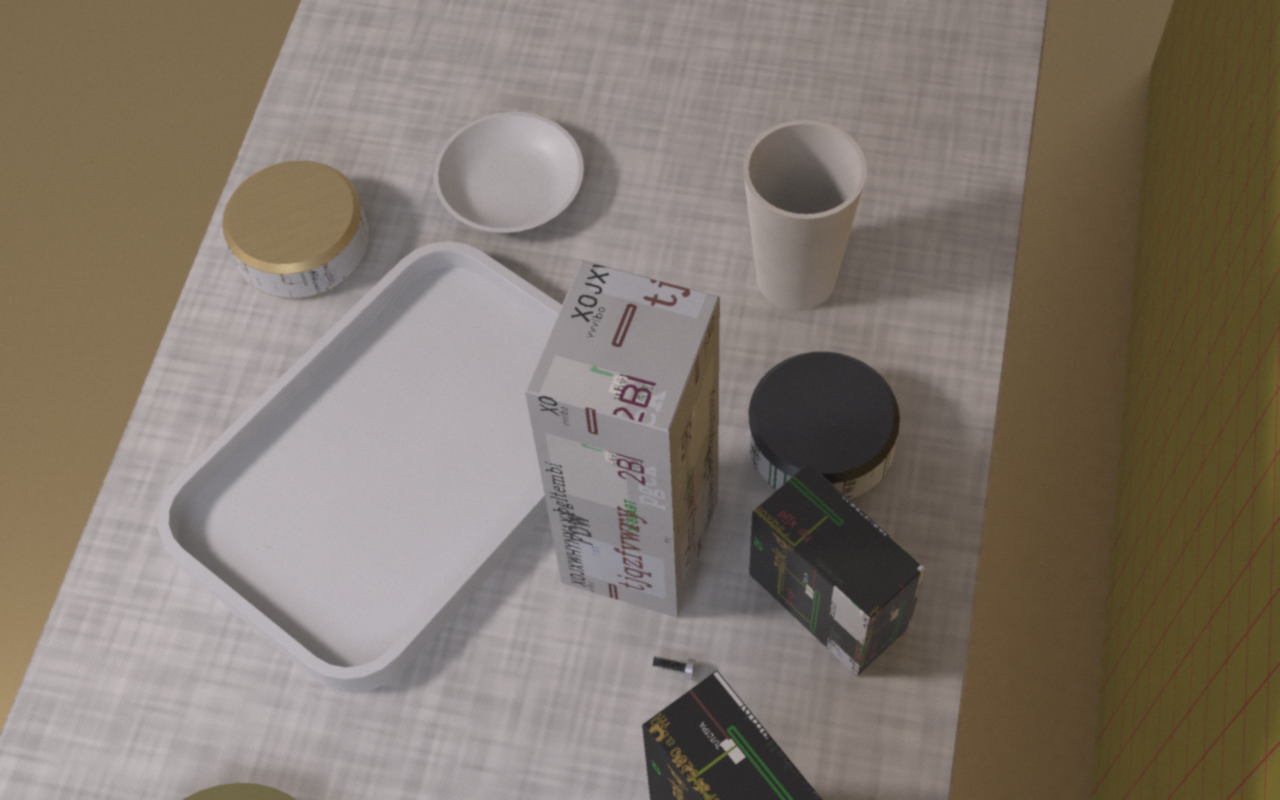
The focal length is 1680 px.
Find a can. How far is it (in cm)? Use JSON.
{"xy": [823, 422], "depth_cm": 93.8}
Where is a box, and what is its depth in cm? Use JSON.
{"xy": [833, 568], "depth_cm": 84.5}
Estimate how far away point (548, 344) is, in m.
0.760
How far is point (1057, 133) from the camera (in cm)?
197.8
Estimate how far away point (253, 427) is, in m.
0.976
